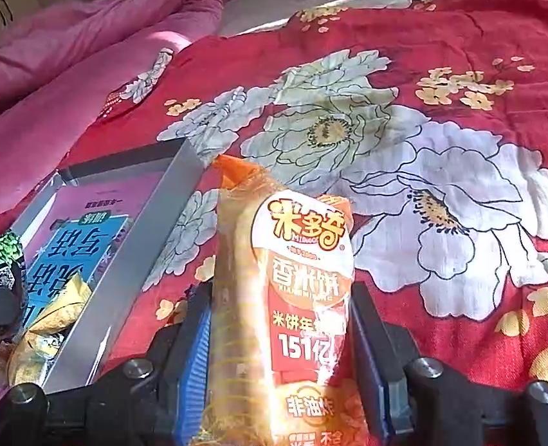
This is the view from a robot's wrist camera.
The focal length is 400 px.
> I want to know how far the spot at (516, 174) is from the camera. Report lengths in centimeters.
20.0 cm
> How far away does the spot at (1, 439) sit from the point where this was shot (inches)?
2.1 in
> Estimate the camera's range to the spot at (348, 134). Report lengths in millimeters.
313 mm
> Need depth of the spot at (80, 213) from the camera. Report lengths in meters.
0.405 m
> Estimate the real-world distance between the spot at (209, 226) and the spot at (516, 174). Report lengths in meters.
0.216 m
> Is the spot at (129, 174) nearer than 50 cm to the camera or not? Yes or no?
yes
